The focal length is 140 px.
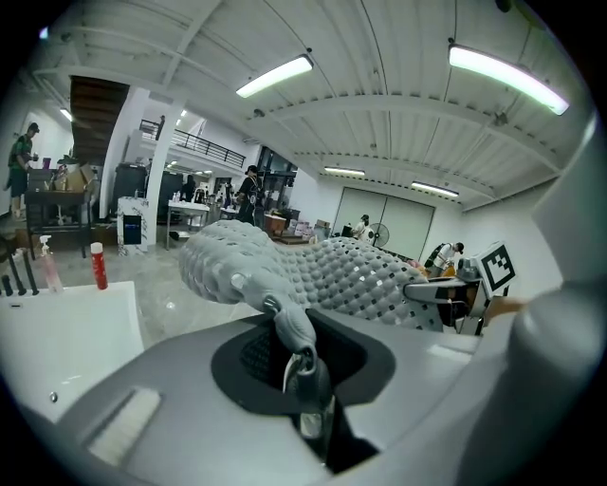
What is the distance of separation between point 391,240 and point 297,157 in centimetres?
427.9

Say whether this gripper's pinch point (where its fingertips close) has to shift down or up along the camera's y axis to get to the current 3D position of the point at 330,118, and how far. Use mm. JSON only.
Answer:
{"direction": "up", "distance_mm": 2310}

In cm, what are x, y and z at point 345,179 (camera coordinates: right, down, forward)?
(170.8, -225.1, 489.8)

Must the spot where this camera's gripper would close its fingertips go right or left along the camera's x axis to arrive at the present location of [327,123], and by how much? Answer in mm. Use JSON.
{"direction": "right", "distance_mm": 552}

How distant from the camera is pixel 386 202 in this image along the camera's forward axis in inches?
176.13

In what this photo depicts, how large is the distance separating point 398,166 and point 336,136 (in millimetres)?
1653

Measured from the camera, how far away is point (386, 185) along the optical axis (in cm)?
434.9

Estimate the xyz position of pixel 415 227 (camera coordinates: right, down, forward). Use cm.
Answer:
(400.1, -47.1, 411.8)

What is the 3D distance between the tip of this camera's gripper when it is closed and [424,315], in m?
0.194

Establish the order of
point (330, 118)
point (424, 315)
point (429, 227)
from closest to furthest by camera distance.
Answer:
point (424, 315) < point (330, 118) < point (429, 227)

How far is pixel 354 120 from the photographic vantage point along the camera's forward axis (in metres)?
1.986

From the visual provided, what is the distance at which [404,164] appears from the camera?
2709mm

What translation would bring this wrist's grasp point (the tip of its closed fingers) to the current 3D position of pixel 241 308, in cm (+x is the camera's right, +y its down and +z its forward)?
(-60.8, 65.4, 124.2)

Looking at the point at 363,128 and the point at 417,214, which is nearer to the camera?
the point at 363,128

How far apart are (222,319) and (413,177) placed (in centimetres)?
513.5

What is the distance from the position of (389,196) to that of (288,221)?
12.732ft

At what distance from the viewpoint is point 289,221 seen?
5.740 metres

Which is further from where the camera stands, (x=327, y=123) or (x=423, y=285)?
(x=327, y=123)

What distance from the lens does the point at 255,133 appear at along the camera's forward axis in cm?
296.2

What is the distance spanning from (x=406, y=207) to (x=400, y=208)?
0.665 ft

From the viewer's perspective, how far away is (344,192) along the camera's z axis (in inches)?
198.54

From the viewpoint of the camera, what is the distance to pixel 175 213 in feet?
7.267

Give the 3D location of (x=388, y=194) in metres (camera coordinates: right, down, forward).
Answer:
(3.091, -1.630, 4.377)

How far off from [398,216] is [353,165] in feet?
7.807

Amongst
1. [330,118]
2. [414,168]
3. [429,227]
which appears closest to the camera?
[330,118]

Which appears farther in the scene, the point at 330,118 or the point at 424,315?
the point at 330,118

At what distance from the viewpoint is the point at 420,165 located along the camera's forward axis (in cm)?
251.3
